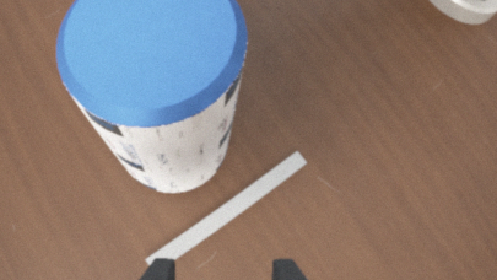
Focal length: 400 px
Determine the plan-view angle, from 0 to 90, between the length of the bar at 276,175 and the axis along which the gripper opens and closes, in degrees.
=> About 37 deg
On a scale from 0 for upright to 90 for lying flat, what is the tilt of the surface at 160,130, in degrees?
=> About 1 deg
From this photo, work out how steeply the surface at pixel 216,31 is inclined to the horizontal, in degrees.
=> About 0 deg
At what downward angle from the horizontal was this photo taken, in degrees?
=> About 71 deg
